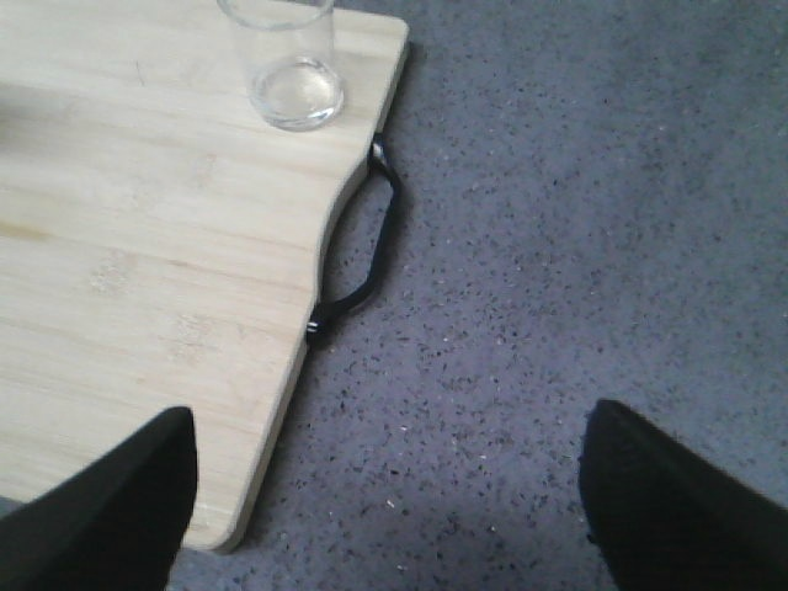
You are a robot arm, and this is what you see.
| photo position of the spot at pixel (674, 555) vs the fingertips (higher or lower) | lower |
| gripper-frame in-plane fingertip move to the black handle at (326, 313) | 2.8 cm to the left / 2.5 cm down |
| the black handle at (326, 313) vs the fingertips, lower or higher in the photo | higher |
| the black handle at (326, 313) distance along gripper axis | 12.4 cm |
